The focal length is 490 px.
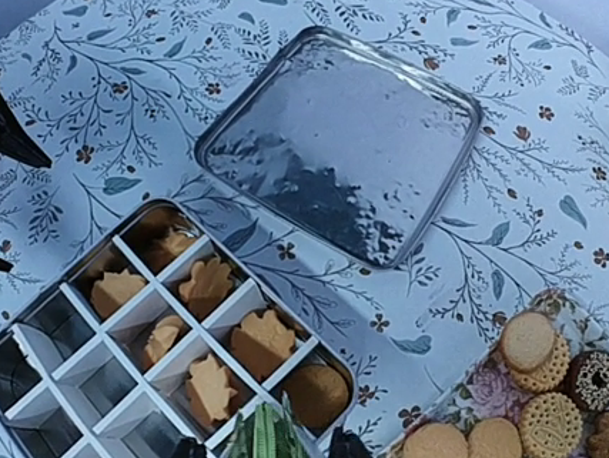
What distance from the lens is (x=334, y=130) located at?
387mm

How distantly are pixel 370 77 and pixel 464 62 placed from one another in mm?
98

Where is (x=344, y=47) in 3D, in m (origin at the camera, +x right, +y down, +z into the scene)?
(0.039, -0.167, 0.430)

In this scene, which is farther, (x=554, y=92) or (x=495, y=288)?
(x=554, y=92)

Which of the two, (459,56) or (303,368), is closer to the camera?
(303,368)

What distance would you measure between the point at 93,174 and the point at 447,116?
0.302m

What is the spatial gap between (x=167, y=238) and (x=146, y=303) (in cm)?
6.2

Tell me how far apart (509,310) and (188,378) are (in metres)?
0.226

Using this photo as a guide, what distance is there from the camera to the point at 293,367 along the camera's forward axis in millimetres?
268

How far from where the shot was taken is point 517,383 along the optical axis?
11.71 inches

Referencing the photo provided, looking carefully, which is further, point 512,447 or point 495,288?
point 495,288

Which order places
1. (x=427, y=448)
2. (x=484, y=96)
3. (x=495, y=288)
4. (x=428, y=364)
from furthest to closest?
1. (x=484, y=96)
2. (x=495, y=288)
3. (x=428, y=364)
4. (x=427, y=448)

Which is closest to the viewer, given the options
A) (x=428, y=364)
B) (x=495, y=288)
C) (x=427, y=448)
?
(x=427, y=448)

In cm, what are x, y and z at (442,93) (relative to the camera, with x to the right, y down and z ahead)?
(12.3, -11.8, 40.6)

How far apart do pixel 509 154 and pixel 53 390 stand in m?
0.381

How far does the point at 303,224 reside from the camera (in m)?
0.353

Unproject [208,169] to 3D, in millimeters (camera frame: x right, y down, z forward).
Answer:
(-74, -47, 373)

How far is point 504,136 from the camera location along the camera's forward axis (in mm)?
391

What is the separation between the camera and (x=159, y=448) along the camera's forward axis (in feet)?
0.927

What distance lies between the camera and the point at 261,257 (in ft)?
1.133

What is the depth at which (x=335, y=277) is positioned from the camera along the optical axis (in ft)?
1.114

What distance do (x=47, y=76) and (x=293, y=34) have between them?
0.250 metres

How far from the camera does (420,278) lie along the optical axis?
338 millimetres
